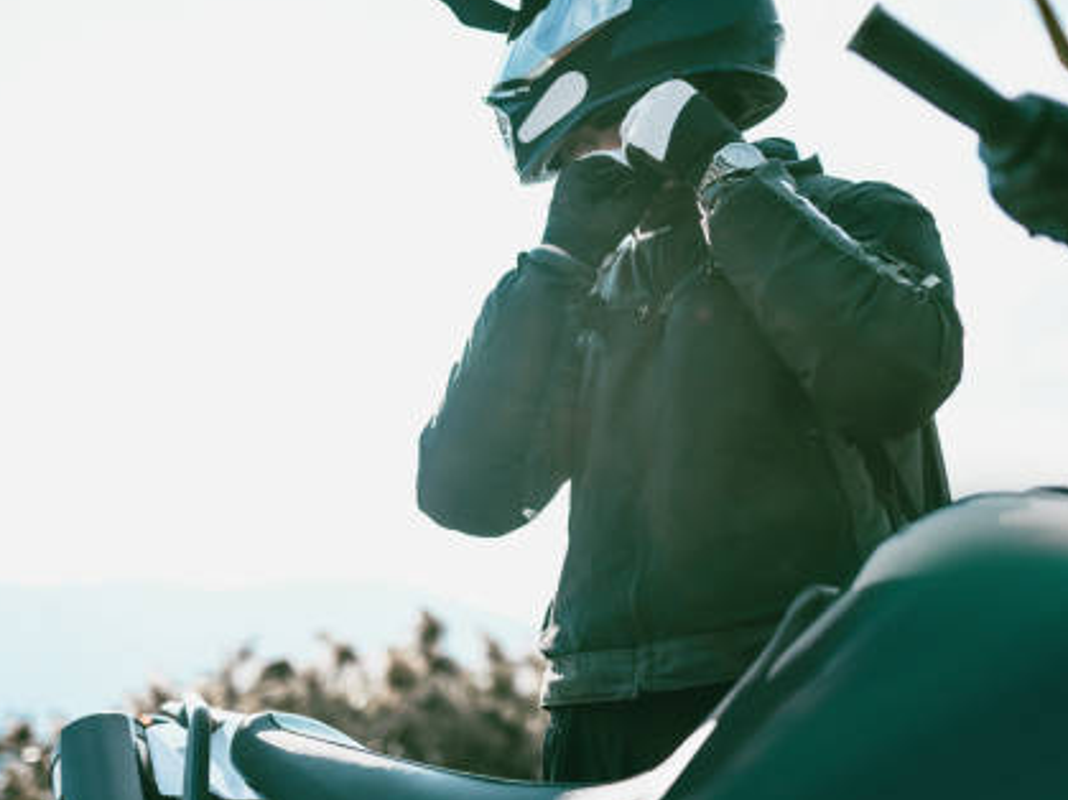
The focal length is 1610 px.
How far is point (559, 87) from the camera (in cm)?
170.3
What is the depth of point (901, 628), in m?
0.908
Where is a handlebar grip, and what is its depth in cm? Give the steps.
Position in the image: (934, 77)
Opposite edges: (860, 24), (1015, 133)
Size in pixels = sqrt((1015 - 860)^2 + (133 - 24)^2) = 189 px
Real size: about 10.9 cm
Distance from the camera = focal length * real size / size in pixels = 1610 * 10.9 / 189 = 92.9 cm
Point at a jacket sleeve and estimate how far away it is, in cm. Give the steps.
Position in the image: (508, 403)
Opposite edges: (465, 531), (556, 250)
Size in pixels = sqrt((556 - 465)^2 + (531 - 250)^2) = 295 px
Real size: about 29.9 cm
Distance from the camera = focal length * real size / size in pixels = 1610 * 29.9 / 295 = 163.2 cm
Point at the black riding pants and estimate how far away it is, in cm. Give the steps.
Position in the image: (623, 735)
Opposite edges: (544, 760), (727, 691)
Size in pixels = sqrt((727 - 544)^2 + (760 - 691)^2) = 196 px
Real size: about 18.3 cm
Distance from the camera = focal length * real size / size in pixels = 1610 * 18.3 / 196 = 150.3 cm
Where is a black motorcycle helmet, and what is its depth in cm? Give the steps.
Position in the image: (615, 24)
Opposite edges: (465, 24), (776, 16)
Size in pixels = sqrt((776 - 465)^2 + (24 - 16)^2) = 311 px
Real size: about 32.9 cm
Distance from the camera = focal length * real size / size in pixels = 1610 * 32.9 / 311 = 170.3 cm
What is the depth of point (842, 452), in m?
1.481
